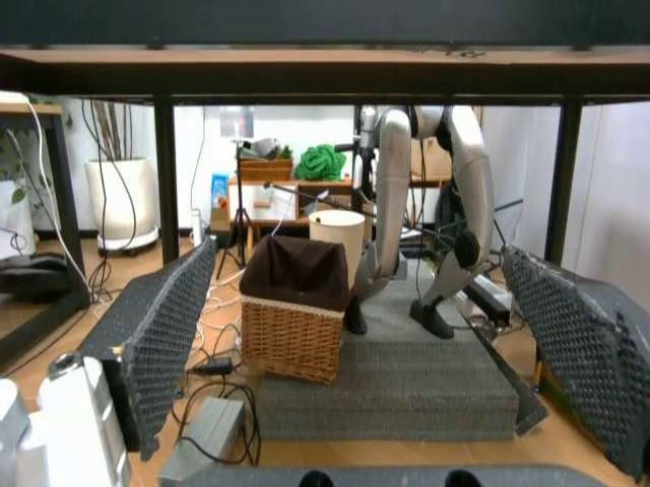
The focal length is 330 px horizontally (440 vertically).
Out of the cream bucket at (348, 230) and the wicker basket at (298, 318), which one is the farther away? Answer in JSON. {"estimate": "cream bucket"}
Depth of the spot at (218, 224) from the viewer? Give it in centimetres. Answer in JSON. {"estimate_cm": 238.4}
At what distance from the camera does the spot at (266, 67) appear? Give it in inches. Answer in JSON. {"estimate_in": 21.4}
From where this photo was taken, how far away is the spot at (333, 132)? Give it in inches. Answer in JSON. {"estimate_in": 100.2}
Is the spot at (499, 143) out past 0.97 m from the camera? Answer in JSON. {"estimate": true}
